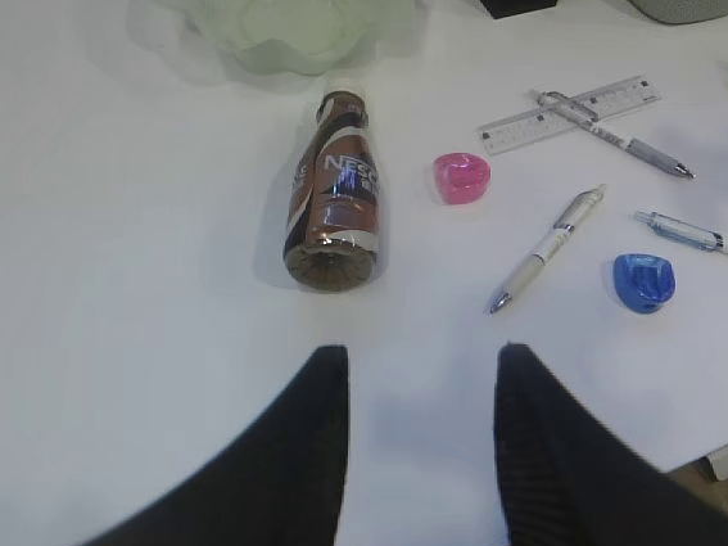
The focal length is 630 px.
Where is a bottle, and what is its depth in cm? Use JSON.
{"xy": [331, 242], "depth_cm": 37.1}
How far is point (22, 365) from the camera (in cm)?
36.4
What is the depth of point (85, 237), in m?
0.416
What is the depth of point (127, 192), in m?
0.440
